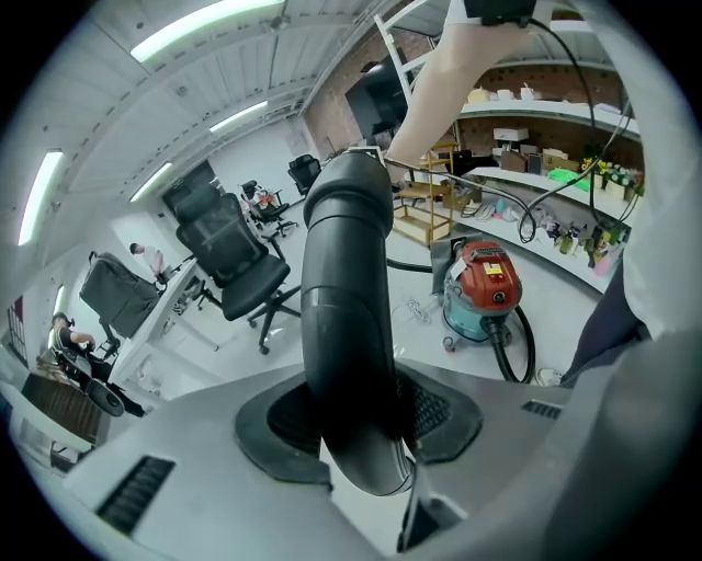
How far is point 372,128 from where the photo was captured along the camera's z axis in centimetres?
171.0

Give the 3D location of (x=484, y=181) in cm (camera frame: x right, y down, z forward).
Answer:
(112.9, -86.9, 111.9)

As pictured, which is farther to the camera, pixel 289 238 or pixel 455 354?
pixel 289 238

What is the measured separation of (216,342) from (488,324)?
212.2 centimetres

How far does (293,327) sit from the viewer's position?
1189 millimetres

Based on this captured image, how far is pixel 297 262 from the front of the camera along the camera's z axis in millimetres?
1936

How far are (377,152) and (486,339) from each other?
2.756 feet

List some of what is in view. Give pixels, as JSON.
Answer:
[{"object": "white panelled ceiling", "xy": [132, 121]}, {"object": "brick wall", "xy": [555, 83]}]

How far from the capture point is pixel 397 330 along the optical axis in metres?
0.92

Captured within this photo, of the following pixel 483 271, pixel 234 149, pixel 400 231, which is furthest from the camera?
pixel 234 149

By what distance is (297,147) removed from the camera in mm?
4044

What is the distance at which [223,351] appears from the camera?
1222mm

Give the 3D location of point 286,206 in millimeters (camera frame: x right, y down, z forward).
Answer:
(-1264, -1353, 2792)

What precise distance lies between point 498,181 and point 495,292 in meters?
1.57

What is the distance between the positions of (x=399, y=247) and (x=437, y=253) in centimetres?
76.0

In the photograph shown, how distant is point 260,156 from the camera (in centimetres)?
363.4

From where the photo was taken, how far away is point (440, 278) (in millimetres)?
832

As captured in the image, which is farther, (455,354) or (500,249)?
(455,354)
